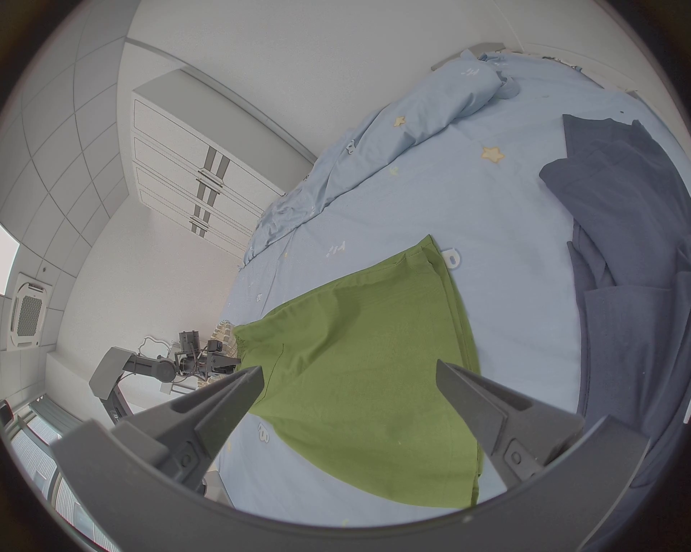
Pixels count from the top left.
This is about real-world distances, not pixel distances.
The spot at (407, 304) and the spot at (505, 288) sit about 105 mm from each other.
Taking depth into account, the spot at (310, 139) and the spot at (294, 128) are 163 mm apart.
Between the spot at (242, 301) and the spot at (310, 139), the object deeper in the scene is the spot at (310, 139).
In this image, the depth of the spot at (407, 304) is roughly 208 mm.
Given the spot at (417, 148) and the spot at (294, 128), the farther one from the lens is the spot at (294, 128).
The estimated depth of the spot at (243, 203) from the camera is 1415 mm.
